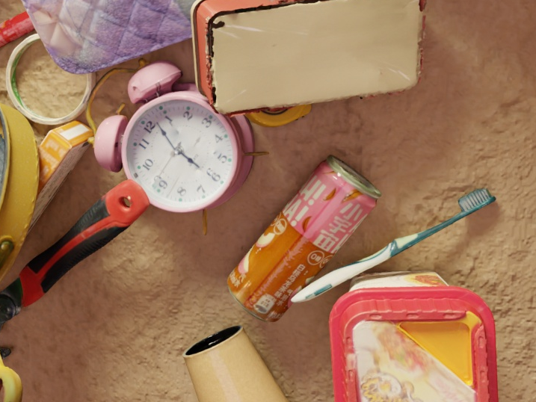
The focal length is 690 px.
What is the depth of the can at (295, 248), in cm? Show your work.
Opposite edges: (357, 172), (245, 309)
Actual size ≈ 15.1 cm
Size in pixels = √((357 − 245)² + (309 − 172)²) = 177 px
Distance from the camera = focal length × actual size ÷ size in pixels = 690 × 15.1 ÷ 177 = 58.9 cm
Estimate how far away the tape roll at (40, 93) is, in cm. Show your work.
Opposite edges: (9, 58), (84, 110)
Actual size ≈ 8.6 cm
Size in pixels = √((84 − 9)² + (110 − 58)²) = 91 px
Distance from the camera = focal length × actual size ÷ size in pixels = 690 × 8.6 ÷ 91 = 65.2 cm
